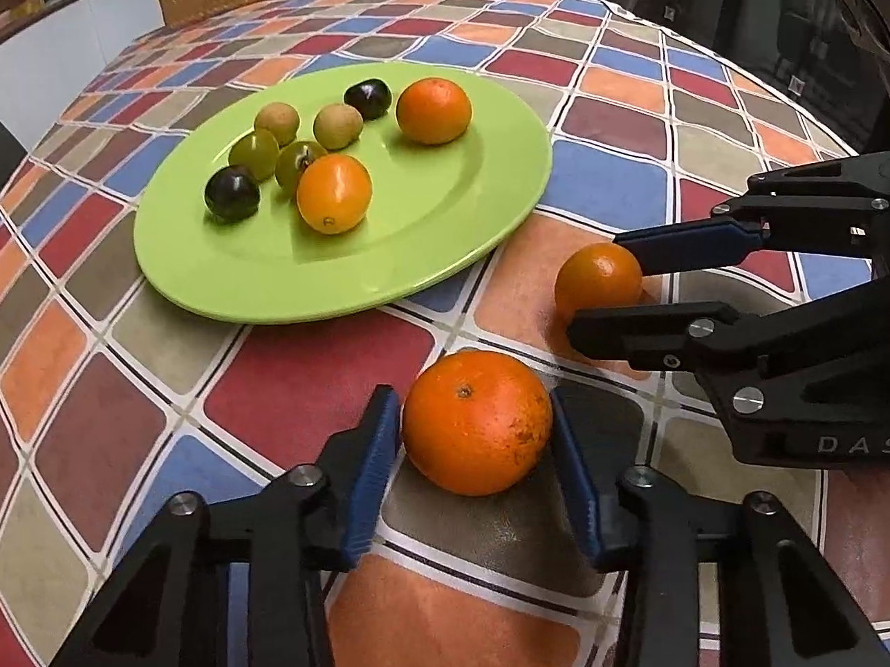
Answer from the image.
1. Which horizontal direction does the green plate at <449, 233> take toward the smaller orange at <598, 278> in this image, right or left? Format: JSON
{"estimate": "right"}
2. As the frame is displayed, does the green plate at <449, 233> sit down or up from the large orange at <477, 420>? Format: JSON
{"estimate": "up"}
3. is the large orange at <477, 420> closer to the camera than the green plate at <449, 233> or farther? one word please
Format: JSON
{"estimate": "closer"}
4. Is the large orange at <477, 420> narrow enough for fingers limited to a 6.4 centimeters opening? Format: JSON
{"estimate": true}
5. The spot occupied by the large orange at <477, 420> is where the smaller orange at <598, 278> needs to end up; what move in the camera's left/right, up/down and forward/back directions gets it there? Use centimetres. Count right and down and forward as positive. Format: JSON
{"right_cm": -4.0, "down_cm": 3.5, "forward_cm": -3.9}
